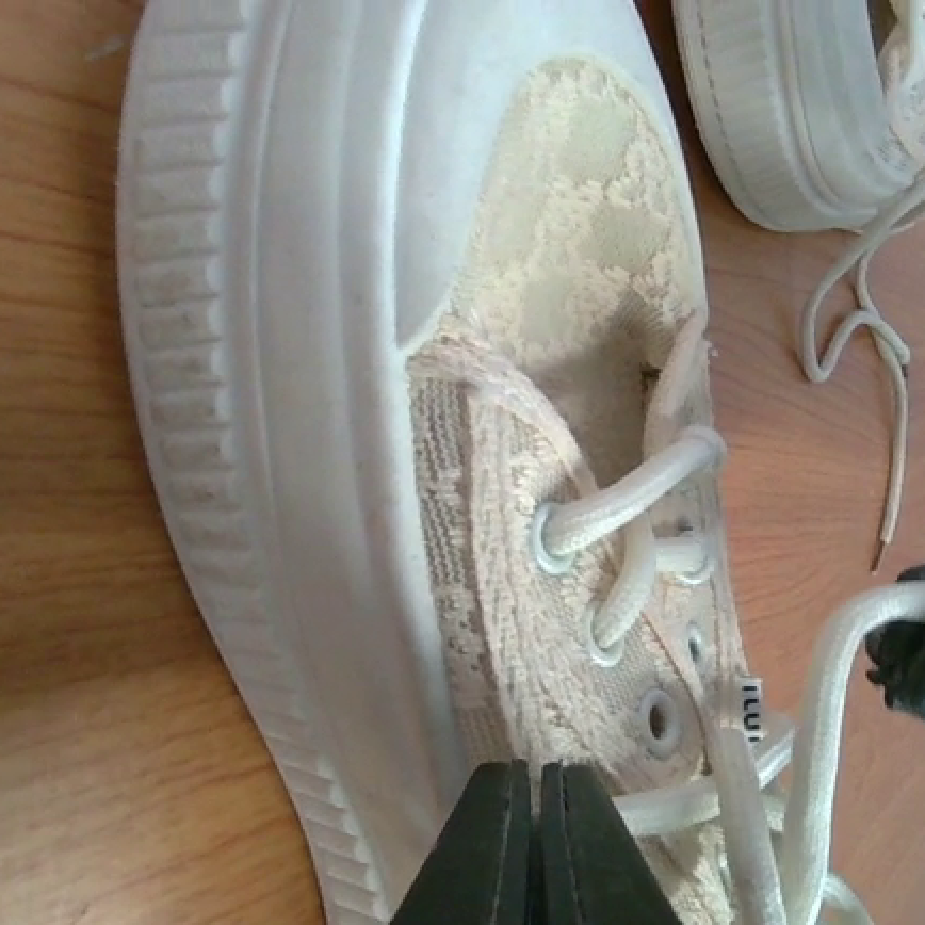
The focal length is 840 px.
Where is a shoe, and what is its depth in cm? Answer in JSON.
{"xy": [414, 278], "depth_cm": 9.1}
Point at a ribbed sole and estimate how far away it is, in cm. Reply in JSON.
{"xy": [195, 84], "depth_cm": 9.5}
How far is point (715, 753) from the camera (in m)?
0.115
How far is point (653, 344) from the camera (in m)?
0.145
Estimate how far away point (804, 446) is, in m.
0.317
